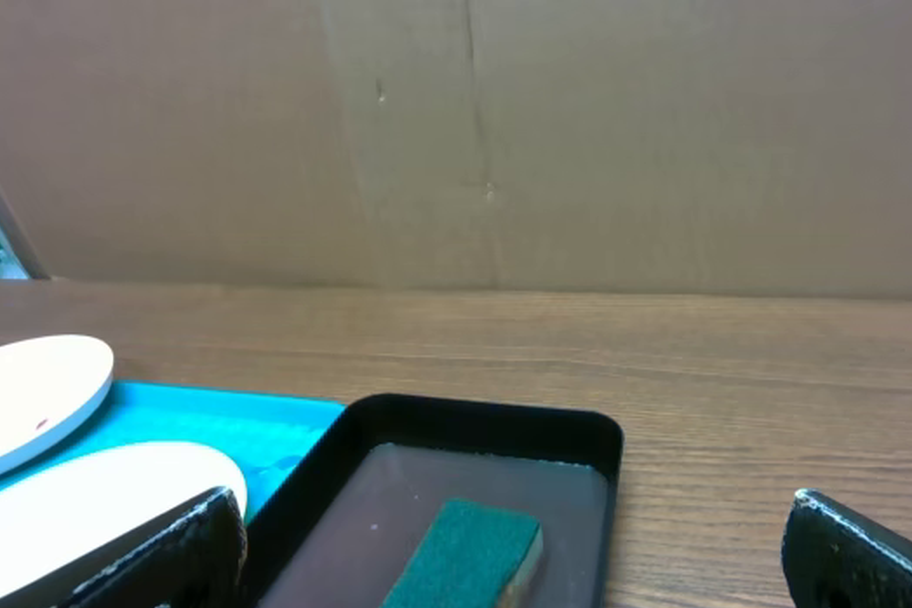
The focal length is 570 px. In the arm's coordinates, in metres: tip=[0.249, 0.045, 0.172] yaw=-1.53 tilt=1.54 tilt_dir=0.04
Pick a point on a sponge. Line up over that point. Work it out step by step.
Sponge: pixel (458, 589)
Spot straight below the gripper: below the picture
Error right in the picture ≈ -0.036 m
Error up in the picture ≈ 0.110 m
Picture right, in the arm's axes = (cos(yaw), sin(yaw)) = (cos(-1.53), sin(-1.53)) = (0.041, -0.999)
Picture up, in the arm's axes = (-sin(yaw), cos(yaw)) = (0.999, 0.041)
Move = error right * picture right + error up * picture up = -0.036 * (0.041, -0.999) + 0.110 * (0.999, 0.041) = (0.108, 0.040) m
New position = tip + move = (0.249, 0.045) + (0.108, 0.040) = (0.357, 0.085) m
Distance to move = sqrt(0.108^2 + 0.040^2) = 0.115 m
Already lined up (within 0.02 m)? 0.115 >= 0.02, so no
